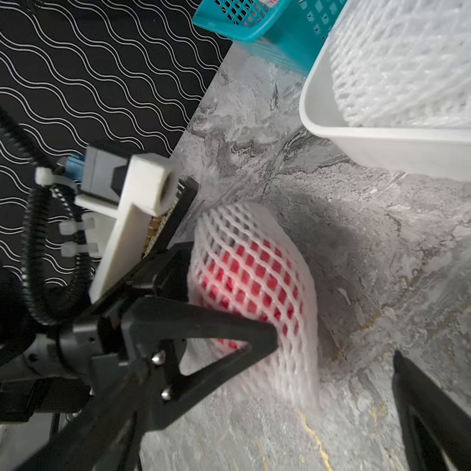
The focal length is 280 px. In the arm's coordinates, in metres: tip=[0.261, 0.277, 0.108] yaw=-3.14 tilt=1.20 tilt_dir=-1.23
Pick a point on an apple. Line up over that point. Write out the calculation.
Apple: at (246, 276)
Going straight down, the gripper lands at: (389, 398)
Offset right in the picture ≈ -0.040 m
Offset up in the picture ≈ 0.052 m
Picture right, in the arm's axes = (cos(yaw), sin(yaw)) = (cos(-3.14), sin(-3.14)) = (-1.000, -0.002)
Picture up, in the arm's axes = (-sin(yaw), cos(yaw)) = (0.002, -1.000)
Move = offset right · picture right + offset up · picture up = -0.040 · (-1.000, -0.002) + 0.052 · (0.002, -1.000) = (0.040, -0.052) m
Goal = tip + move = (0.261, 0.277) + (0.040, -0.052) = (0.301, 0.225) m
Distance to move = √(0.040² + (-0.052)²) = 0.066 m
Lined up before moving (within 0.02 m)? 0.066 ≥ 0.02, so no
